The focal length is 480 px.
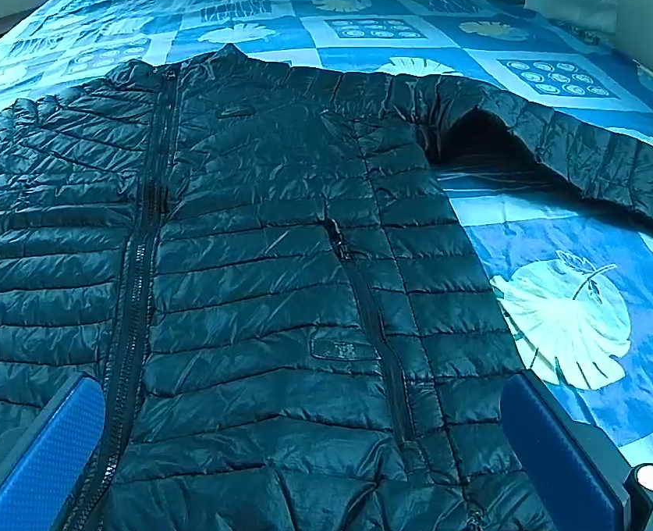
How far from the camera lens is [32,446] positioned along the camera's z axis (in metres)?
0.076

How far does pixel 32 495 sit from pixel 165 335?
228 millimetres

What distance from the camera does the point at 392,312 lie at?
0.318 metres

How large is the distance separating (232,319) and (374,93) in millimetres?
367

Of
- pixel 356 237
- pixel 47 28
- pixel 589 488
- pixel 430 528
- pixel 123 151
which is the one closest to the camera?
pixel 589 488

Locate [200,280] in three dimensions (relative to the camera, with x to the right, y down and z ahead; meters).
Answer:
(-0.088, 0.011, 0.332)

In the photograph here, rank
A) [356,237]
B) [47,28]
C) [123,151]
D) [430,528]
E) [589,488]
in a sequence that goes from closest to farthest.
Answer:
[589,488] < [430,528] < [356,237] < [123,151] < [47,28]

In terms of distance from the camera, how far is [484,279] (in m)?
0.345

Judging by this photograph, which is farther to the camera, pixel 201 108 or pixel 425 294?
pixel 201 108

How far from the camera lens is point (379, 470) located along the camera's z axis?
22.0 centimetres

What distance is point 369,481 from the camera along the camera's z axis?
0.211 meters

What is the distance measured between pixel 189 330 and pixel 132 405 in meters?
0.064

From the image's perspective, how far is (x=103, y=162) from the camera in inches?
17.83

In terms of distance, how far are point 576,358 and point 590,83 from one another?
0.553 meters

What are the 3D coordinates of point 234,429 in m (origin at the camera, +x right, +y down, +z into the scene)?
(-0.046, 0.084, 0.233)

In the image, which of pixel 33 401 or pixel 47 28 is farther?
pixel 47 28

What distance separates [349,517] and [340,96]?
483 mm

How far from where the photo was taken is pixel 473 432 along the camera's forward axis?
24.2 centimetres

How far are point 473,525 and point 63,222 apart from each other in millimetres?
382

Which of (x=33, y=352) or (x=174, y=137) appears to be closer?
(x=33, y=352)

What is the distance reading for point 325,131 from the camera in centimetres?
49.3

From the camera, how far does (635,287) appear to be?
1.153 ft

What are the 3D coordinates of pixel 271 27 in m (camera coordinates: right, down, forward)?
(-0.101, -0.443, 0.819)
